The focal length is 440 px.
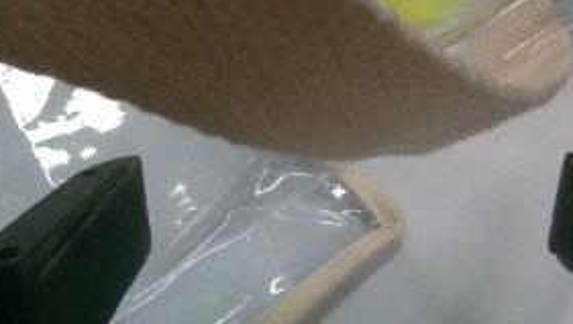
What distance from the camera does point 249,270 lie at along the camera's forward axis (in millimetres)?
163

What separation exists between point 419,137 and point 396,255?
0.126 m

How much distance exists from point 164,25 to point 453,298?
160 millimetres

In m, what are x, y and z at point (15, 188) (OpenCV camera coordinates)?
(-0.108, 0.010, 0.180)

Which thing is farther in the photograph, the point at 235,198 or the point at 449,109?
the point at 235,198

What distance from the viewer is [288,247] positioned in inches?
6.73

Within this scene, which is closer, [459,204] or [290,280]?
[290,280]

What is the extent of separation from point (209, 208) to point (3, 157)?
91 millimetres

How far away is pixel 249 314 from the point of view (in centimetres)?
15.1

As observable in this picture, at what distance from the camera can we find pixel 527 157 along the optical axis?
0.760 feet

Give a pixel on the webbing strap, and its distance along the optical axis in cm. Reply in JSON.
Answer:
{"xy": [209, 31], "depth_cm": 4.3}

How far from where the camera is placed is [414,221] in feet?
0.629

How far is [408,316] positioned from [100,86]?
0.145 metres

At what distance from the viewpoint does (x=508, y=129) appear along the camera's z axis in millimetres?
248

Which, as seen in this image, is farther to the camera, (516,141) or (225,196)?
(516,141)

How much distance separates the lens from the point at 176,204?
182 mm

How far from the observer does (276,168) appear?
0.632 feet

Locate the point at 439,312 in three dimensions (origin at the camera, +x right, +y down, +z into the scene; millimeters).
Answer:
(56, 56, 162)
